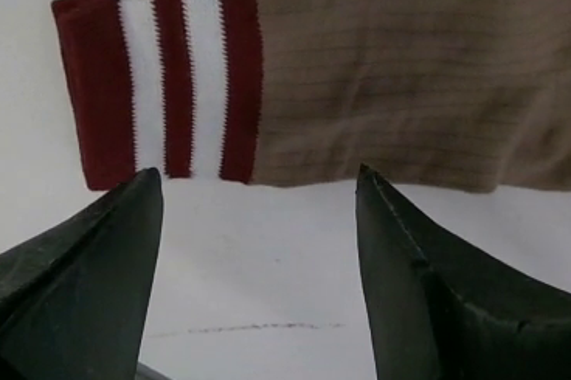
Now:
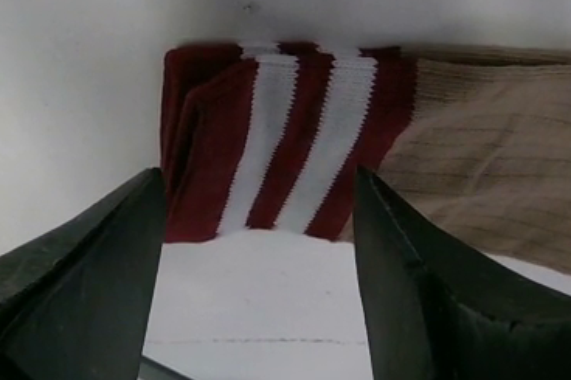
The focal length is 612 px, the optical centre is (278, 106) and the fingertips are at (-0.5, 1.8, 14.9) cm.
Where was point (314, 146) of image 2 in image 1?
[194, 79]
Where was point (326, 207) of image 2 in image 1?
[228, 145]
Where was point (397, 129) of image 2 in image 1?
[260, 54]
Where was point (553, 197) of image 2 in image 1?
[437, 116]
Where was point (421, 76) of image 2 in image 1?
out of view
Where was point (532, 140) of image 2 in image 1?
[390, 55]
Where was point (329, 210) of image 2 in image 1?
[232, 148]
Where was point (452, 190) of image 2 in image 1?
[331, 112]
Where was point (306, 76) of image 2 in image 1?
[162, 7]
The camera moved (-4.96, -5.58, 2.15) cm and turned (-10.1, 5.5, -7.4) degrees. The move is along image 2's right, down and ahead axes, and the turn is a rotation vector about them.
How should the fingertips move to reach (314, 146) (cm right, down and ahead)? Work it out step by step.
In image 1: (194, 79)
Lens distortion: small
Corrected for the turn = (194, 79) rotated by (10.1, -5.5, 7.4) degrees = (142, -47)
Disparity in y = -47 − 146 = -193 px
Pixels from centre = -47 − 106 = -153 px
Depth = (focal length × move down − pixels from centre × move ahead) ÷ disparity = (612 × (-5.58) − (-153) × 2.15) ÷ (-193) = (-3414.96 − (-328.95)) ÷ (-193) = -3086.01 ÷ (-193) = 16.0 cm
Right of the camera = (x − centre x) × depth ÷ focal length = (314 − 278) × 16.0 ÷ 612 = 0.9 cm
Down from the camera = (y − centre y) × depth ÷ focal length = (146 − 106) × 16.0 ÷ 612 = 1.0 cm
From the fingertips = (right, down, depth) − fingertips = (0.9, 1.0, 16.0) − (-0.5, 1.8, 14.9) = (1.4, -0.8, 1.1) cm
Is that point where the fingertips would close? maybe
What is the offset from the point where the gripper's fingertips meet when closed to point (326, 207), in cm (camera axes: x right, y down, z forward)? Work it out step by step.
In image 1: (228, 145)
Lens distortion: small
Corrected for the turn = (228, 145) rotated by (10.1, -5.5, 7.4) degrees = (170, 26)
Disparity in y = 26 − 207 = -181 px
Pixels from centre = 26 − 106 = -80 px
Depth = (focal length × move down − pixels from centre × move ahead) ÷ disparity = (612 × (-5.58) − (-80) × 2.15) ÷ (-181) = (-3414.96 − (-172)) ÷ (-181) = -3242.96 ÷ (-181) = 17.9 cm
Right of the camera = (x − centre x) × depth ÷ focal length = (326 − 278) × 17.9 ÷ 612 = 1.4 cm
Down from the camera = (y − centre y) × depth ÷ focal length = (207 − 106) × 17.9 ÷ 612 = 3.0 cm
From the fingertips = (right, down, depth) − fingertips = (1.4, 3.0, 17.9) − (-0.5, 1.8, 14.9) = (1.9, 1.2, 3.0) cm
Is that point where the fingertips would close? no
